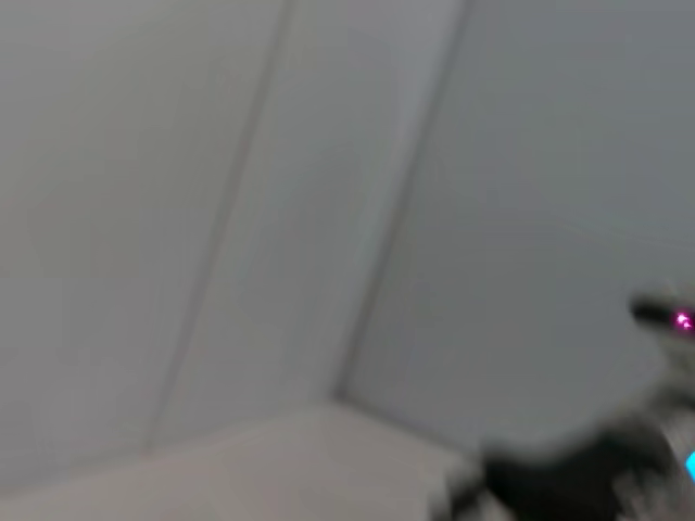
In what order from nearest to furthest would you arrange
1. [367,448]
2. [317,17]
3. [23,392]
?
[23,392]
[317,17]
[367,448]

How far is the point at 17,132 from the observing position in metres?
0.382

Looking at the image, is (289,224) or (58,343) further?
(289,224)

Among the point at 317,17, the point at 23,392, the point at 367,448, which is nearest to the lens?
the point at 23,392

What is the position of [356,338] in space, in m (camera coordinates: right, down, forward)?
(0.023, 0.102, 0.905)

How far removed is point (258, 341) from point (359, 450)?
161 mm

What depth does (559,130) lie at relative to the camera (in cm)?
79.4

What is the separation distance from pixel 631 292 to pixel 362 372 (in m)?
0.353

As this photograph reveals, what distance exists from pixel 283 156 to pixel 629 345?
1.472ft

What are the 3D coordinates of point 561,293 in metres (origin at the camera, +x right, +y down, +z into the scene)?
(0.264, 0.036, 0.791)

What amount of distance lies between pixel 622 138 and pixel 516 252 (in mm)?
176

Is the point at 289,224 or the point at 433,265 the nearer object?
the point at 289,224

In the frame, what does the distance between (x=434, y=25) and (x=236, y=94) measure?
385 mm

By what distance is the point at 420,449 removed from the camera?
2.544ft

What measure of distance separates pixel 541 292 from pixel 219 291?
15.83 inches

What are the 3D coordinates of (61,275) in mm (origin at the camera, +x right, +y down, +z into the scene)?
(-186, 8, 444)

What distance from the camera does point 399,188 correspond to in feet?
2.888

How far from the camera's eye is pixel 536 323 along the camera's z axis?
80.4 cm

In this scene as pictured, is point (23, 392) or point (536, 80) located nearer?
point (23, 392)

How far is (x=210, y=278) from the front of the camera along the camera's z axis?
0.592 m

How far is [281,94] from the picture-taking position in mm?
595

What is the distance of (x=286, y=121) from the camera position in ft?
2.011

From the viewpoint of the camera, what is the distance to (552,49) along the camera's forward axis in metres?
0.801
